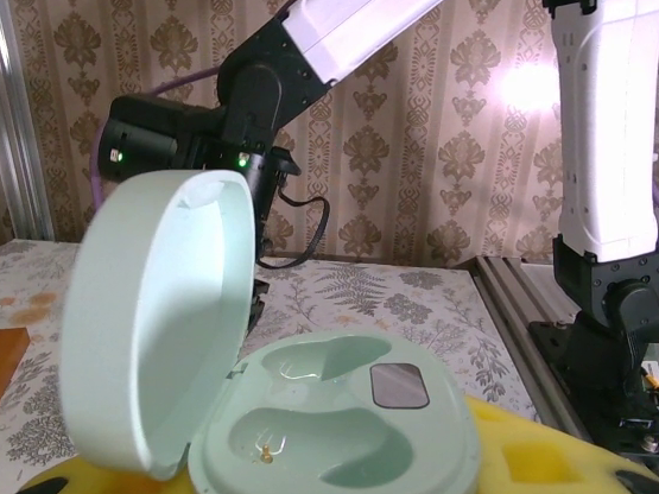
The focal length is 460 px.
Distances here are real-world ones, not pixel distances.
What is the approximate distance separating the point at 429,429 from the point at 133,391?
0.121 ft

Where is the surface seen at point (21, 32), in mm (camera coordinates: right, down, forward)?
(-444, -309, 667)

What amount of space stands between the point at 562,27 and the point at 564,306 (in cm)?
37.1

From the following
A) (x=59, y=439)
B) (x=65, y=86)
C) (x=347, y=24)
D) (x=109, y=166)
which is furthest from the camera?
(x=65, y=86)

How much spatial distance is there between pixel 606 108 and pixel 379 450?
1.159 feet

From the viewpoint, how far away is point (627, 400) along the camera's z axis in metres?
0.406

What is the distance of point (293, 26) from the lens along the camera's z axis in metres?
0.299

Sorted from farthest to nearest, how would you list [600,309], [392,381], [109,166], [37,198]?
1. [37,198]
2. [600,309]
3. [109,166]
4. [392,381]

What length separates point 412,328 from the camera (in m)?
0.531

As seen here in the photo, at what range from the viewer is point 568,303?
1.958 ft

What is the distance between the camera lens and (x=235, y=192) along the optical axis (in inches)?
3.53

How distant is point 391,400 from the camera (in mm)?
67

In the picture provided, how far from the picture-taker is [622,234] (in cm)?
36.3

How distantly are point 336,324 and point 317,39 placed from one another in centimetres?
32.0

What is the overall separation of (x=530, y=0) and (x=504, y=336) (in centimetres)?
44.0

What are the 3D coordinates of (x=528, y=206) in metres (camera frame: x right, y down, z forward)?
(0.306, -0.063, 0.707)

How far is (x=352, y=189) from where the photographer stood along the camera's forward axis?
714 millimetres

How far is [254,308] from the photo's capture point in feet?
1.248

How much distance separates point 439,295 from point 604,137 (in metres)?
0.315

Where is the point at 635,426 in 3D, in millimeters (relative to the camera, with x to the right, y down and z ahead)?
(259, 152, 384)

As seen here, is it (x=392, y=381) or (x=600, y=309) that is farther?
(x=600, y=309)

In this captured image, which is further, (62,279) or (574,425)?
(62,279)

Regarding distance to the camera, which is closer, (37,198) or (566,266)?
(566,266)
